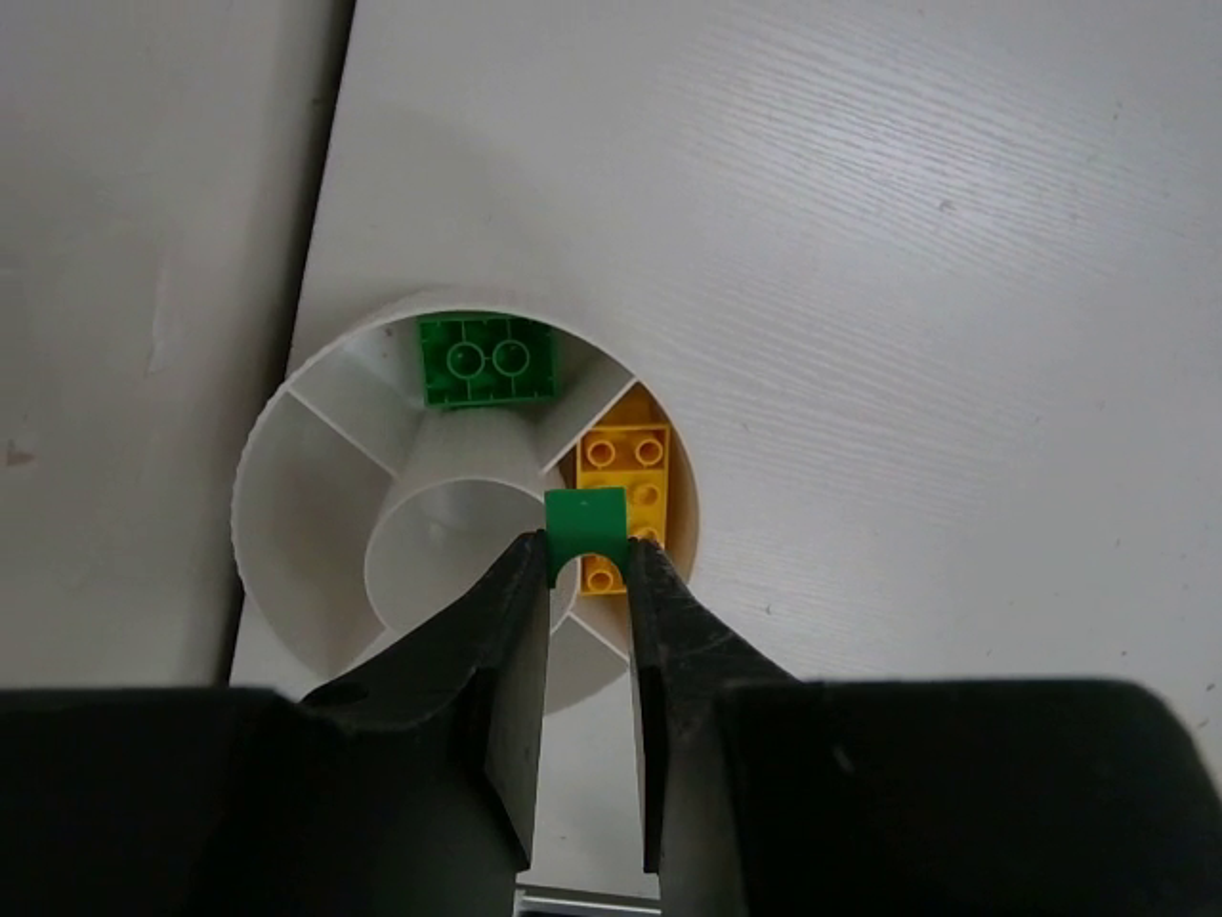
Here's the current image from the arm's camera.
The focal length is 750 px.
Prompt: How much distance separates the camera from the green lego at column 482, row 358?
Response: Estimated at 26.4 centimetres.

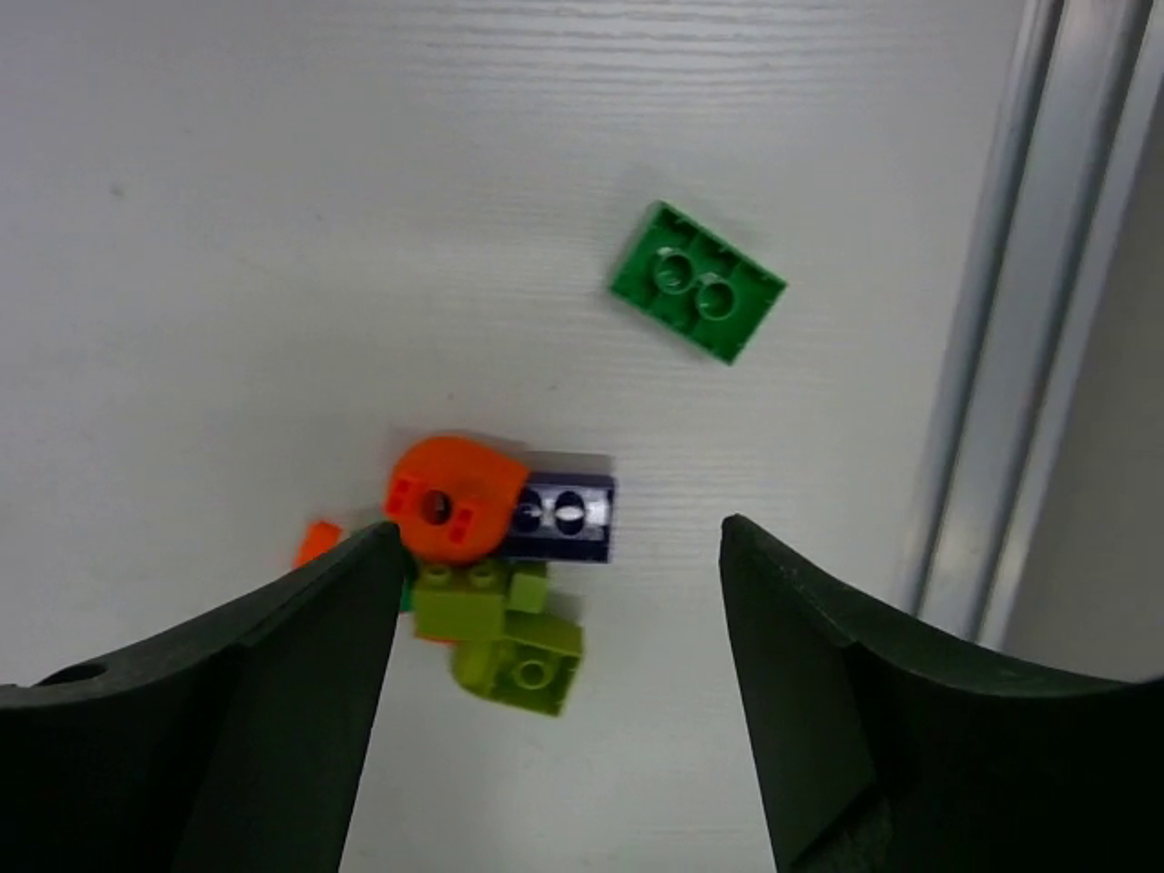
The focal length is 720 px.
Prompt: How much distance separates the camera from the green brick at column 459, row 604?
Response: Estimated at 25.0 centimetres.

